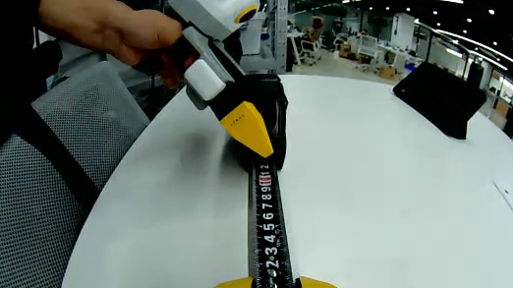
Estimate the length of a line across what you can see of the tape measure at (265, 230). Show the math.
Real span ≈ 2.4 cm
Endpoints: (249, 233), (284, 227)
Span in the image = √((284 − 249)² + (233 − 227)²) = 36 px
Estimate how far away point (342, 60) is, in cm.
417.4
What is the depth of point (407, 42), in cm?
375.3
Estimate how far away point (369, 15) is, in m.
3.873
